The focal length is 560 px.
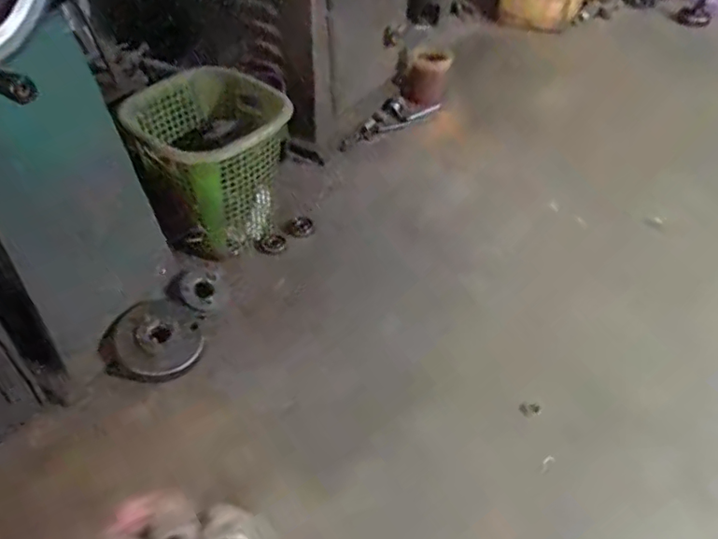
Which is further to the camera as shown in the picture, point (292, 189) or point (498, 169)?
point (498, 169)

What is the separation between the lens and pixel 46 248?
861mm

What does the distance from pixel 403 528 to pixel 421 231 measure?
609 mm

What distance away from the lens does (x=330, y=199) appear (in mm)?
1147

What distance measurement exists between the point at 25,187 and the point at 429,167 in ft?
2.41

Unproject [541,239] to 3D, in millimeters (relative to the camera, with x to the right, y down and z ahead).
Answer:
(383, -62, 1207)

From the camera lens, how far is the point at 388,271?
114.8cm

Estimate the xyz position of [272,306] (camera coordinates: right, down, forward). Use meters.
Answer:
(-0.156, 0.067, 0.989)

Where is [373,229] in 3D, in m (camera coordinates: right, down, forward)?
(0.027, -0.082, 1.156)

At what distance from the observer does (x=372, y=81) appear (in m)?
1.42

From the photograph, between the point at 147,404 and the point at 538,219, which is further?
the point at 538,219

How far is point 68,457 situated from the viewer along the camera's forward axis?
85.8 centimetres

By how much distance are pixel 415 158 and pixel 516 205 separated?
266 millimetres

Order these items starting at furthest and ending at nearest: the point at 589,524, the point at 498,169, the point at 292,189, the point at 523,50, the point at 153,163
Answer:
the point at 523,50, the point at 498,169, the point at 292,189, the point at 153,163, the point at 589,524

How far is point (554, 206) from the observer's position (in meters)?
1.25

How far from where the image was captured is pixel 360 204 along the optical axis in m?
1.15

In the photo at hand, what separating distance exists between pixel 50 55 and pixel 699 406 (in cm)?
107.6

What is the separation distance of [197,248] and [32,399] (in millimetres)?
388

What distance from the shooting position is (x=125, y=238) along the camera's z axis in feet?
3.01

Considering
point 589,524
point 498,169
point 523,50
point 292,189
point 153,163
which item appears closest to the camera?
point 589,524

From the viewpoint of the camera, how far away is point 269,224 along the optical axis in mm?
1112

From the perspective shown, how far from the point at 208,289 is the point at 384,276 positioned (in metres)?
0.35
